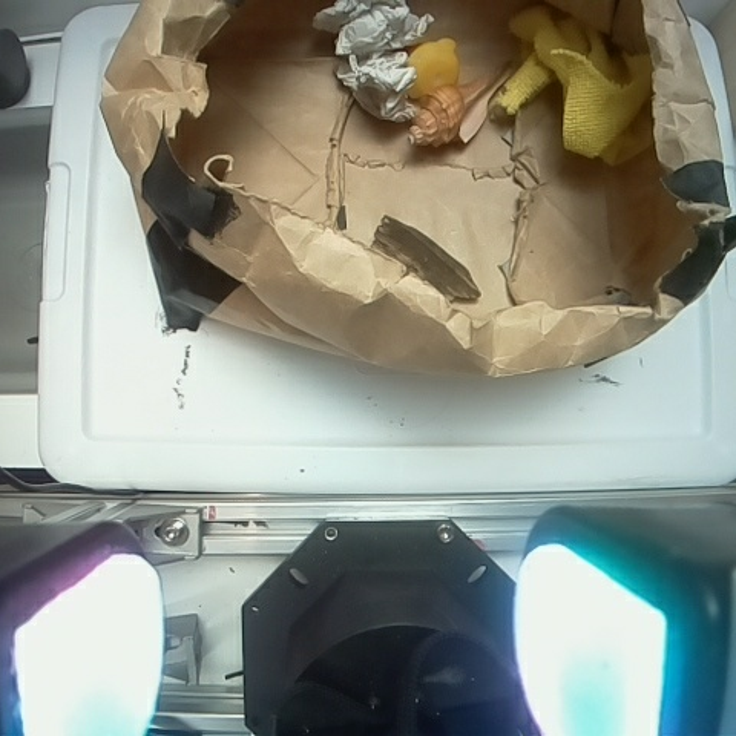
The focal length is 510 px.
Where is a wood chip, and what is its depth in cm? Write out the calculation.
Position in the image: (425, 255)
Edges: (378, 226), (479, 296)
Size in pixels = sqrt((479 - 378)^2 + (296 - 226)^2) = 123 px
Actual size: about 6.9 cm
Depth = focal length * actual size / size in pixels = 510 * 6.9 / 123 = 28.6 cm
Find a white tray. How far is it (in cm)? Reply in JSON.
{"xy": [388, 414], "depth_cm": 28.6}
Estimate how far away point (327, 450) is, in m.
0.28
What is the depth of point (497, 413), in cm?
28.5
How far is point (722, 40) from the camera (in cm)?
29.3
